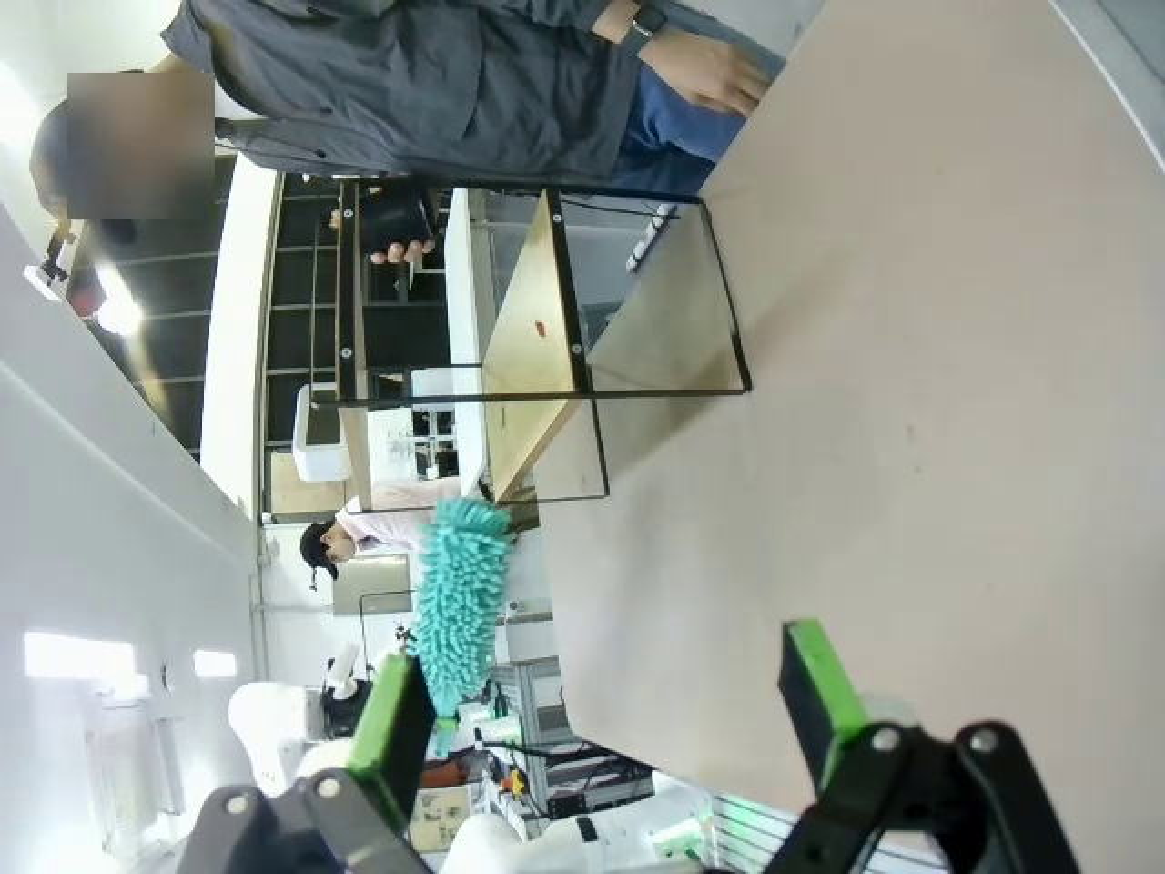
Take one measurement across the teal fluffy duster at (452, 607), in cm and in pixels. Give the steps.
Actual size ≈ 9.1 cm
Edges: (419, 604), (497, 613)
Size in the image = sqrt((497 - 419)^2 + (613 - 604)^2) = 79 px
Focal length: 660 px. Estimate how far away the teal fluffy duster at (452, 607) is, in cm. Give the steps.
Depth = focal length * actual size / size in the image = 660 * 9.1 / 79 = 76.0 cm
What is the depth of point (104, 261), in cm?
487.3
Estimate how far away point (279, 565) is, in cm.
529.2
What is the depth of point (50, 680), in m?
1.773
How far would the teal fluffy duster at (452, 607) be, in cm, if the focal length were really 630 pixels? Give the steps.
Depth = focal length * actual size / size in the image = 630 * 9.1 / 79 = 72.6 cm
